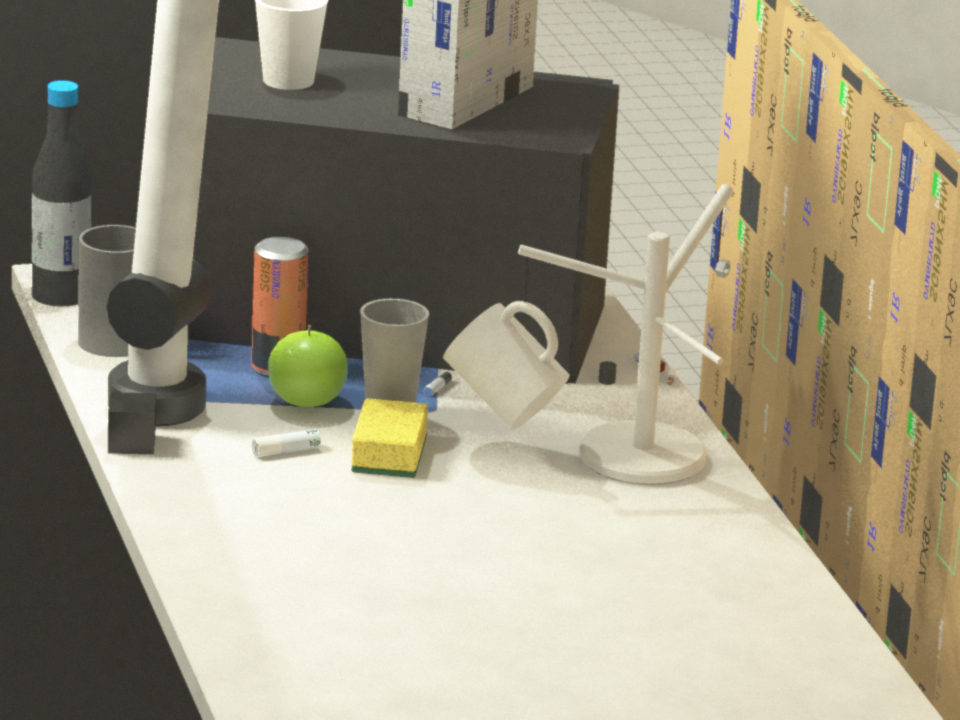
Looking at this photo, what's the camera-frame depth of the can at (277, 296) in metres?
3.97
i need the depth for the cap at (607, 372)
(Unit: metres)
4.03
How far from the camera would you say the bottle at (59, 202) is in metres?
4.10
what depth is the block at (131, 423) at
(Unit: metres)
3.82
